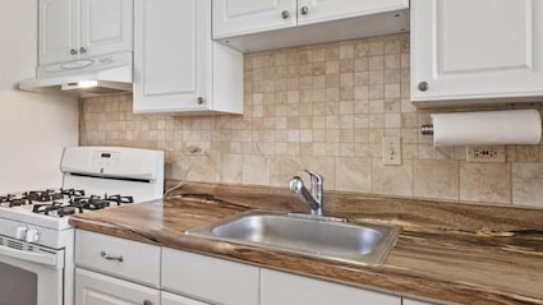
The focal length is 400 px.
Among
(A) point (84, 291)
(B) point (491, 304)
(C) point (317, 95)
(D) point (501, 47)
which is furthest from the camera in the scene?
(C) point (317, 95)

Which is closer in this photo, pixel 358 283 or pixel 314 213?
pixel 358 283

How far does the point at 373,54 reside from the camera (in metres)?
1.69

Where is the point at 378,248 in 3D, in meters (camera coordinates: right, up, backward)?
(0.32, -0.29, -1.28)

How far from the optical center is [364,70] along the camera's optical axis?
171 cm

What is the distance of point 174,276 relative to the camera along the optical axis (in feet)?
4.39

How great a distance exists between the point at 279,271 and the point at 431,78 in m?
0.76

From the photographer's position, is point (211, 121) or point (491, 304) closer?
point (491, 304)

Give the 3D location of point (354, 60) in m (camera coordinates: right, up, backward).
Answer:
(0.34, 0.39, -1.72)

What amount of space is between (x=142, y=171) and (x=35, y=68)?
90 centimetres

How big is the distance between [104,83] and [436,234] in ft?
5.01

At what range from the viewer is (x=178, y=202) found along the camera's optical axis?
198cm

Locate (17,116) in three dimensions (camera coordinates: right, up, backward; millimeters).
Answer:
(-1383, 193, -1987)

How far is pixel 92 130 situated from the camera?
92.6 inches

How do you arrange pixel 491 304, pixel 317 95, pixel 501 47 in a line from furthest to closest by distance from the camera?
1. pixel 317 95
2. pixel 501 47
3. pixel 491 304

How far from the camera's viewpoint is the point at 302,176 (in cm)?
184

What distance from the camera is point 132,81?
1838mm

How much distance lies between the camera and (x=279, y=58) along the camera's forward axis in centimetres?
187

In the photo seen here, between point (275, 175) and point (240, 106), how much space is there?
1.22 ft

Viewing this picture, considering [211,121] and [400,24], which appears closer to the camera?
[400,24]

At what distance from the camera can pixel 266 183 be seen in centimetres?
191

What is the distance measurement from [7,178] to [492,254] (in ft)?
7.08

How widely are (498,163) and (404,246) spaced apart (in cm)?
52
